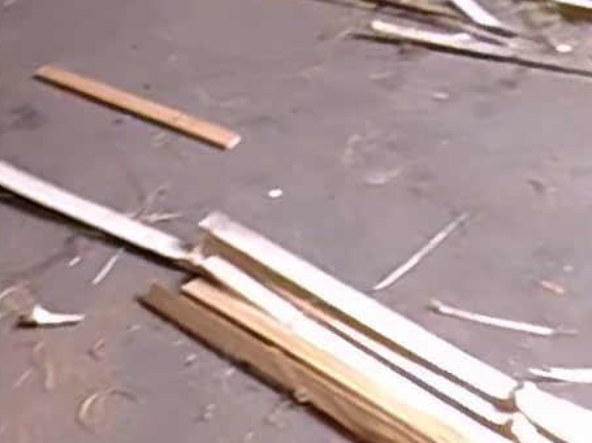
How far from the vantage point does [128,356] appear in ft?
2.919

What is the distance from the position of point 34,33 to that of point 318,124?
438mm

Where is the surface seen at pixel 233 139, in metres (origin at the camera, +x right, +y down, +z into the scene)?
(-0.073, -0.096, 1.135)

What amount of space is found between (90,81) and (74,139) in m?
0.126

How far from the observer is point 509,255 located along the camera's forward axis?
1008 millimetres

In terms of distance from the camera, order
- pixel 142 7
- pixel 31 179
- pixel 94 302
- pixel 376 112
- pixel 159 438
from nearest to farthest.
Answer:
pixel 159 438 → pixel 94 302 → pixel 31 179 → pixel 376 112 → pixel 142 7

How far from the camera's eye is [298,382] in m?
0.865

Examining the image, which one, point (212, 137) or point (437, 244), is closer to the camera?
point (437, 244)

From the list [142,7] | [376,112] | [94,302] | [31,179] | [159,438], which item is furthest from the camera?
[142,7]

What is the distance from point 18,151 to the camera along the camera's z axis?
3.574 ft

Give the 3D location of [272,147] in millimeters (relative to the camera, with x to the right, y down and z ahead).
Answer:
(-27, -86, 1126)

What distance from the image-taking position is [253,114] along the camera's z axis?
46.09 inches

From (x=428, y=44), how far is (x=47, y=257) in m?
0.592

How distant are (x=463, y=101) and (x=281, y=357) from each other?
472mm

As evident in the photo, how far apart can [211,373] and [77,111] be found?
447 mm

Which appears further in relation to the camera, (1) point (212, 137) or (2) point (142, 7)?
(2) point (142, 7)

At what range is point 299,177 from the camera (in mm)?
1082

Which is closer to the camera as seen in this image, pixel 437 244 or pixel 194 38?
pixel 437 244

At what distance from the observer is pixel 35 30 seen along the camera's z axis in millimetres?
1317

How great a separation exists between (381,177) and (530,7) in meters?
0.432

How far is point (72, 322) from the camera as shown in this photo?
35.93 inches

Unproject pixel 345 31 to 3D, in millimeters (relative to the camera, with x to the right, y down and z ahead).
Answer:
(67, -256, 1308)

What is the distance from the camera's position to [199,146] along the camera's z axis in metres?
1.127
